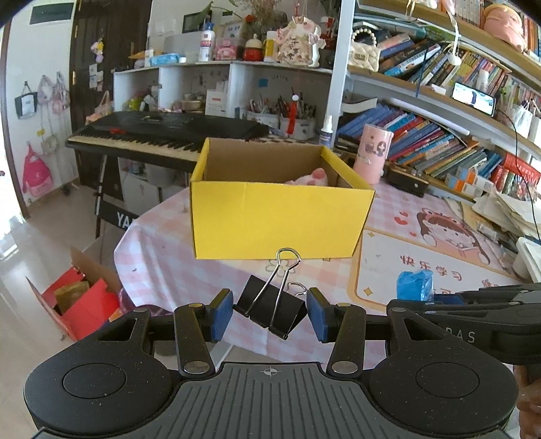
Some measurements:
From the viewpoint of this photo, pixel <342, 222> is 34 cm away.
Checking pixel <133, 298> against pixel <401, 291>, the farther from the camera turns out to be pixel <133, 298>.
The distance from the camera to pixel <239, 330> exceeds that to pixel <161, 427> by 38 cm.
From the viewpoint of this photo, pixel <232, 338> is 44 cm away.
